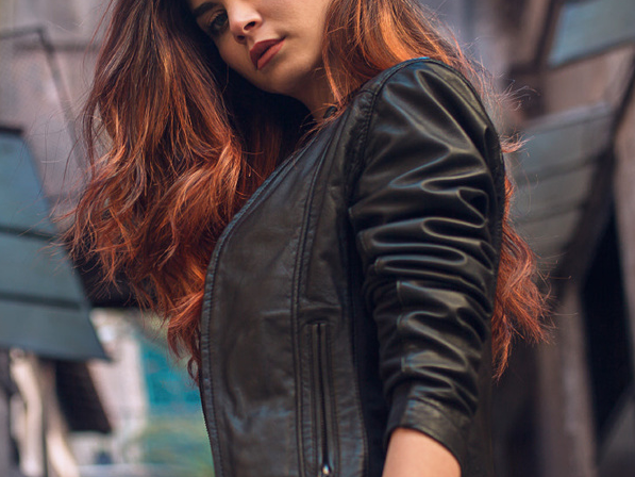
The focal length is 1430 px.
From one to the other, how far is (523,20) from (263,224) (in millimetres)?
7327

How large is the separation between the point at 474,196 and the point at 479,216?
4cm

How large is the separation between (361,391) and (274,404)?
3.6 inches

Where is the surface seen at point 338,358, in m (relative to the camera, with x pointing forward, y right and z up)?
(1.52, 0.02, -0.13)

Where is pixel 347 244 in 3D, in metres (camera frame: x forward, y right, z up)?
(1.58, 0.03, -0.01)

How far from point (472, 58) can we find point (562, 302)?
251 inches

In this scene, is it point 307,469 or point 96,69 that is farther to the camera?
point 96,69

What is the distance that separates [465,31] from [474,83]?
7.30 m

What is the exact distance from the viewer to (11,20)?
947 centimetres

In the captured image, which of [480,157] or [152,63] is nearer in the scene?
[480,157]

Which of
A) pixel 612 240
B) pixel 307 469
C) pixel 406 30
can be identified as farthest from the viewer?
pixel 612 240

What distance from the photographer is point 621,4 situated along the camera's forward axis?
20.0ft

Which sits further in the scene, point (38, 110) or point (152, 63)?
point (38, 110)

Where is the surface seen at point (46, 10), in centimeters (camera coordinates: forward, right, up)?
(961, -181, 151)

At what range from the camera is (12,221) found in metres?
5.47

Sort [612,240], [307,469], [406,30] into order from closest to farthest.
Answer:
[307,469] < [406,30] < [612,240]

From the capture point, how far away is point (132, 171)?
1.94 meters

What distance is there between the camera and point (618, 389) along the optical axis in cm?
769

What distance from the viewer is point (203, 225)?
72.9 inches

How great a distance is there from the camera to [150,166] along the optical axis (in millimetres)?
1928

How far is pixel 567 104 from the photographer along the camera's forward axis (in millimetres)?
8179

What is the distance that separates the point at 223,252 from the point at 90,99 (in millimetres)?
500

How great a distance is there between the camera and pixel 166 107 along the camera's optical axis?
1923mm
